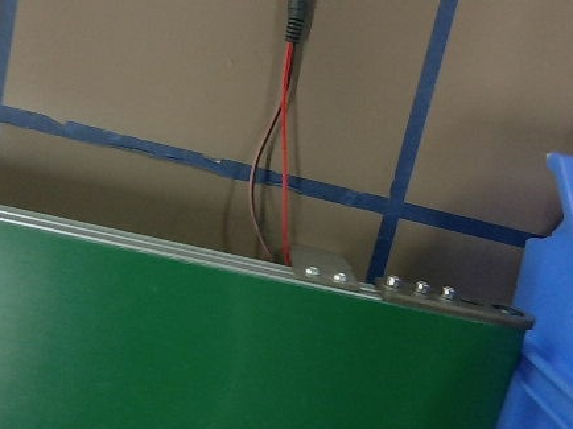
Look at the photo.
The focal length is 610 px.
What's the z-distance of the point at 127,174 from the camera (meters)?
Approx. 0.354 m.
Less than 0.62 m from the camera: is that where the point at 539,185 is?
Yep.
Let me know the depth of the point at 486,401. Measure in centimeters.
Approx. 31.1 cm.
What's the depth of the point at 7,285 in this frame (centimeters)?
Approx. 29.1 cm.
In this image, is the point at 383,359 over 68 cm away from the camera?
Nope.
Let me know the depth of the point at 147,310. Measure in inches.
Approx. 11.7 in.
